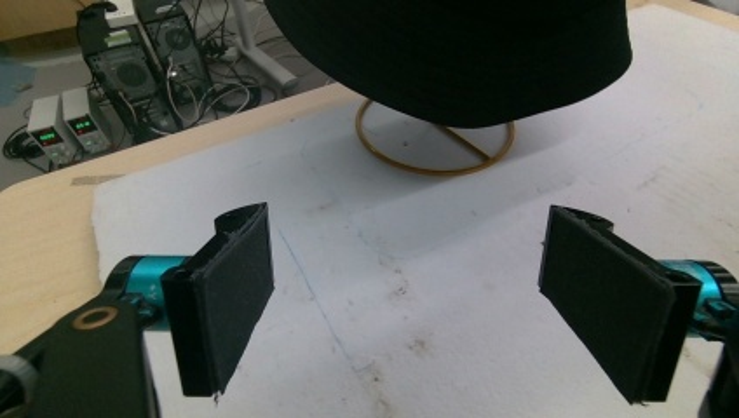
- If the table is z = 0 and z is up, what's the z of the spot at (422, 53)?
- about 125 millimeters
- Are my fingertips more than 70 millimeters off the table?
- yep
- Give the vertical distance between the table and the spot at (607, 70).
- about 98 millimeters
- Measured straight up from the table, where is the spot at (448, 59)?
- about 121 millimeters
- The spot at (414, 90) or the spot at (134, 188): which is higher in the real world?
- the spot at (414, 90)
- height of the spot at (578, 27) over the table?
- about 128 millimeters
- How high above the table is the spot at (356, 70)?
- about 117 millimeters
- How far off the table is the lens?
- about 240 millimeters
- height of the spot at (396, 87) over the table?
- about 108 millimeters
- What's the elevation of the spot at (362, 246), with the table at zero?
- about 0 millimeters
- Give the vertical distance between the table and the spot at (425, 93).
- about 103 millimeters
